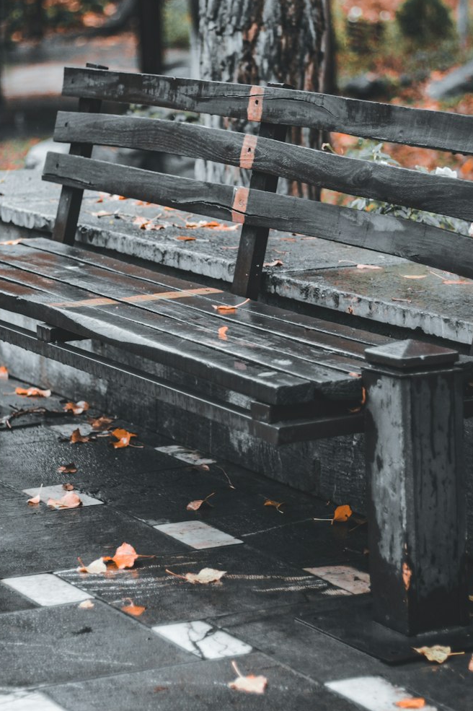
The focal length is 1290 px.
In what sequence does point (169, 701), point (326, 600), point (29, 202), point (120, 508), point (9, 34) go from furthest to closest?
point (9, 34)
point (29, 202)
point (120, 508)
point (326, 600)
point (169, 701)

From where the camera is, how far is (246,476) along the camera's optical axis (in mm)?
4418

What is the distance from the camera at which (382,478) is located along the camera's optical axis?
123 inches

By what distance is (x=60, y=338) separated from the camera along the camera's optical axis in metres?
3.89

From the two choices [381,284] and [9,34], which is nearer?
[381,284]

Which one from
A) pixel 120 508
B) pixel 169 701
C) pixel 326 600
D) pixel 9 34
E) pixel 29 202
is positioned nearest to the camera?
pixel 169 701

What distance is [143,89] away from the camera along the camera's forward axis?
177 inches

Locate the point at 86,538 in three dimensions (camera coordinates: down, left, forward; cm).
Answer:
(53, 44, 381)

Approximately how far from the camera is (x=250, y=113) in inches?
159

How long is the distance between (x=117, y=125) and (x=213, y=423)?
113cm

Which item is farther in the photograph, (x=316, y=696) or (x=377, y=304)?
(x=377, y=304)

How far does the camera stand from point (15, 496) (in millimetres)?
4174

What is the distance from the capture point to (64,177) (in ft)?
15.7

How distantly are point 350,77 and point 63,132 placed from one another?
48.5 feet

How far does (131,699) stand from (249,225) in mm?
1656

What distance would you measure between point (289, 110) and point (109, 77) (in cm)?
106

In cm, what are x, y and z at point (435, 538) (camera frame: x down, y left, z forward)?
(43, -47, 312)

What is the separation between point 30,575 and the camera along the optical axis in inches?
139

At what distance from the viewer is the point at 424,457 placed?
3.08 metres

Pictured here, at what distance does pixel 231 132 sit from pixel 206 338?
945mm

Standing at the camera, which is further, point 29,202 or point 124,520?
point 29,202

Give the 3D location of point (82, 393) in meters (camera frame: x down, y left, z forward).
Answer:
(0.16, 0.63, 5.33)

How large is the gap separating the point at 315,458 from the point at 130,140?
4.33 ft
